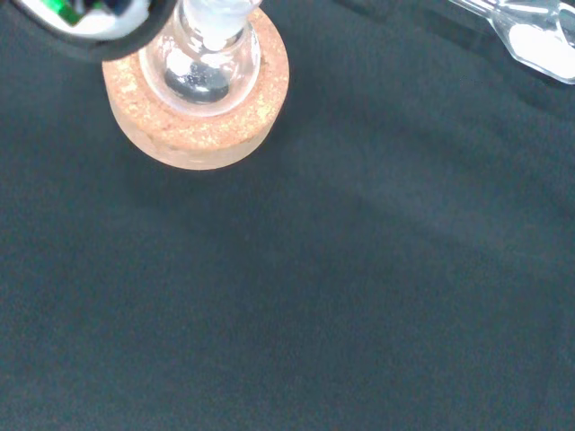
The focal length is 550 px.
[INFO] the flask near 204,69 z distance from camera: 22.1 centimeters
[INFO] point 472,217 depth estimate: 28.3 centimeters
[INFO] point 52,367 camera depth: 22.2 centimeters
